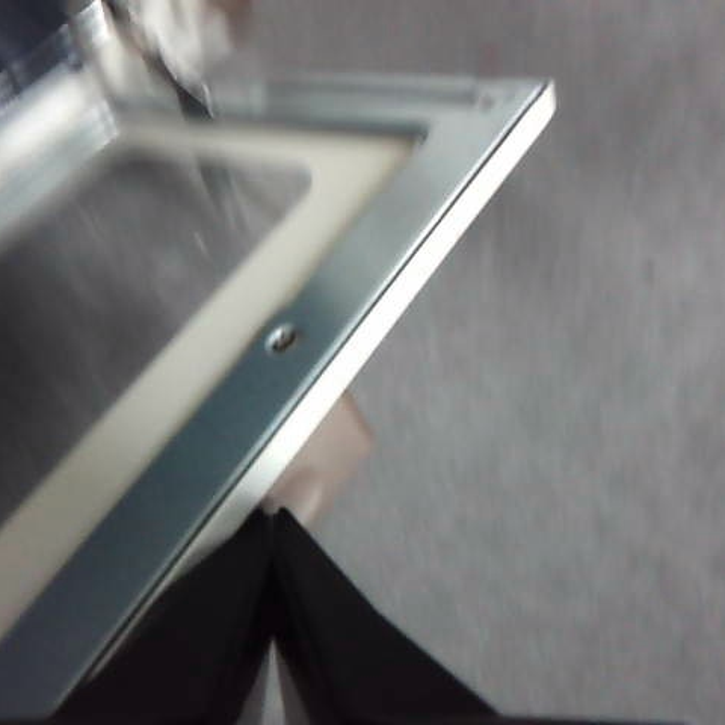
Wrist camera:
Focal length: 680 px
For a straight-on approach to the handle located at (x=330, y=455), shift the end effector 0.01 metres to the right and 0.01 metres up.
